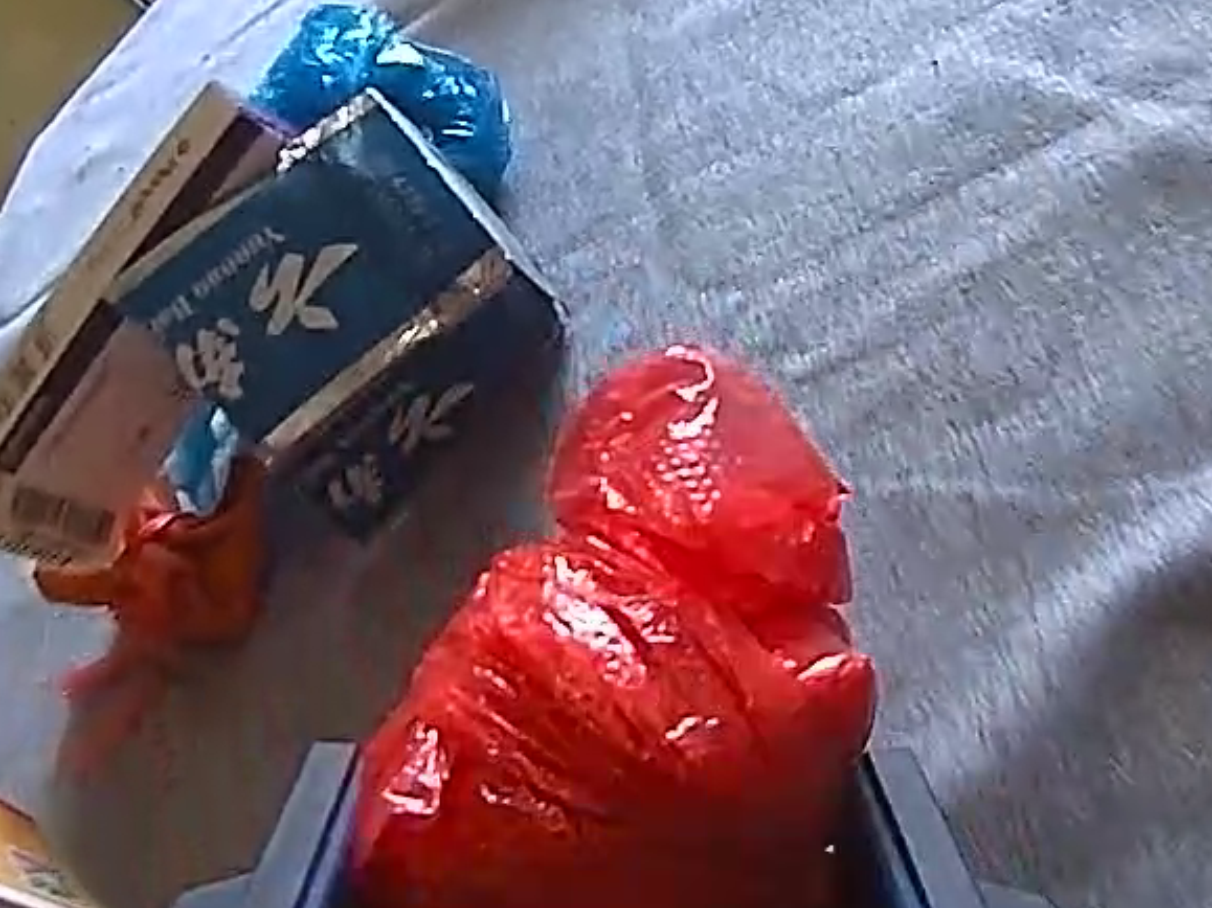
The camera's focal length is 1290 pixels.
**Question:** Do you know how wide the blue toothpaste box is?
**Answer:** 65 mm.

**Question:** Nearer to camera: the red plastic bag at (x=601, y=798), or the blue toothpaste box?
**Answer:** The red plastic bag.

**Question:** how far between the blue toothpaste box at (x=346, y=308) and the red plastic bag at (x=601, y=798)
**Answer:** 167 mm.

